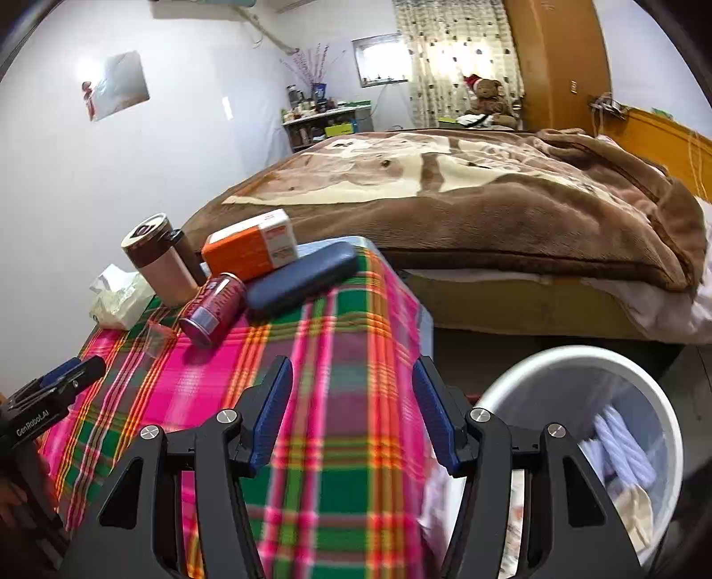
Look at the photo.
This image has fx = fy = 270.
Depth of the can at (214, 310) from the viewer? Approx. 284 millimeters.
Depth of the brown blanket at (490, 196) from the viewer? Approx. 483 millimeters.
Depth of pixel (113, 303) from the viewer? Approx. 336 millimeters.
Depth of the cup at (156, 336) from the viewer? Approx. 301 millimeters.
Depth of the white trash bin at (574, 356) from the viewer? Approx. 181 millimeters.
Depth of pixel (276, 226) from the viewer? Approx. 352 millimeters.
